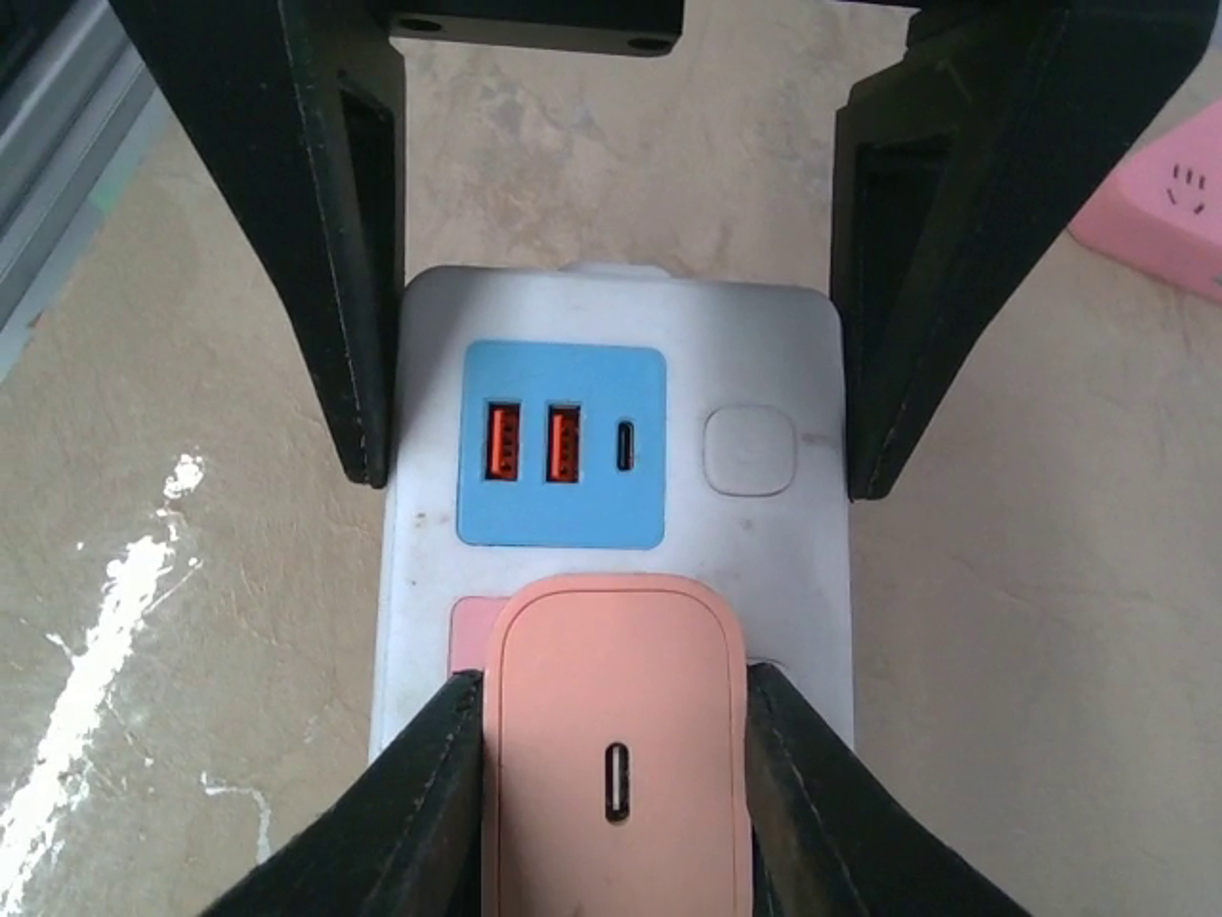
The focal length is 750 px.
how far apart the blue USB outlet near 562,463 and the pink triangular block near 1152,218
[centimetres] 32.1cm
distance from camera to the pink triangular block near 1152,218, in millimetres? 314mm
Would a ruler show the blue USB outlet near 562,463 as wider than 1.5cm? yes
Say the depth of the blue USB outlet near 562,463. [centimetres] 12.4cm
